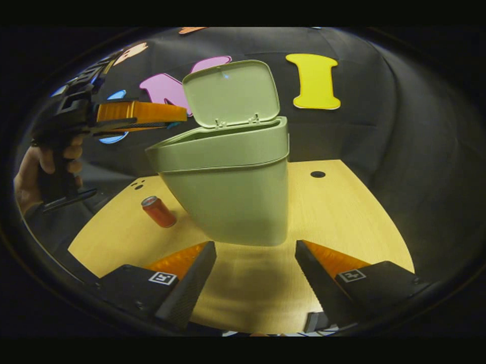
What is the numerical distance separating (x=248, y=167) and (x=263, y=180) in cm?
3.0

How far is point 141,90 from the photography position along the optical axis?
42.6 cm

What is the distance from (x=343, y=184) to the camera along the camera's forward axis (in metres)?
0.486

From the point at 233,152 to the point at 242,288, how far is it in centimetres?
27.7

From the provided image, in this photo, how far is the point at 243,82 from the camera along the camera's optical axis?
0.942 feet

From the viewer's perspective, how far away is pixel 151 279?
6.5 centimetres

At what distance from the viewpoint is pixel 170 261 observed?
0.100 metres

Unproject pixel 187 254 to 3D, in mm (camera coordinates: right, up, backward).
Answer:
(-48, -69, -117)

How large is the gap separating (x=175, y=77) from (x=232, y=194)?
1.715 feet

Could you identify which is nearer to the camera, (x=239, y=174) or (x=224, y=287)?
(x=239, y=174)

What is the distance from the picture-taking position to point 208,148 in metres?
0.186

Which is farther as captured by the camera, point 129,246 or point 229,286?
point 129,246

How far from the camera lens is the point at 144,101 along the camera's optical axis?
469 mm

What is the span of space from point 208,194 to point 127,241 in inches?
16.88

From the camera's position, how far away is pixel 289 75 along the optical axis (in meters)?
0.389

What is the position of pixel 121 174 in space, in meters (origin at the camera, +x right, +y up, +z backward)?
(-0.744, 0.053, -0.764)

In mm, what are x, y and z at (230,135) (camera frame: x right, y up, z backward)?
(-14, 58, -170)

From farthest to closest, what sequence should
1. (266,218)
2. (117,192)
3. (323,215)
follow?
(117,192) → (323,215) → (266,218)

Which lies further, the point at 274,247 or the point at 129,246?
the point at 129,246

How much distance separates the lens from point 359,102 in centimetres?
39.9

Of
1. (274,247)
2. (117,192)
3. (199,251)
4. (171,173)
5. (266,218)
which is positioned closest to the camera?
(199,251)

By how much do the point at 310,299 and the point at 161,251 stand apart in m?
0.380

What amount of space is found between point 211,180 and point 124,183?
0.960 meters
